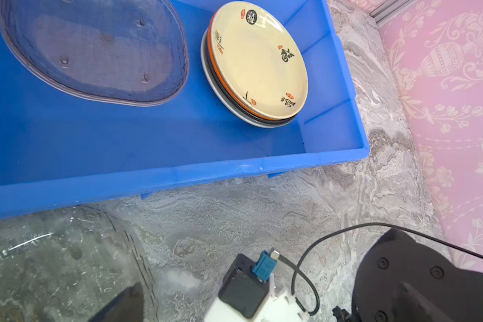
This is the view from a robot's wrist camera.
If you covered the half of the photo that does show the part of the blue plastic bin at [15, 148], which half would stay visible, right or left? right
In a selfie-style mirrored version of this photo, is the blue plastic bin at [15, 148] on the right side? yes
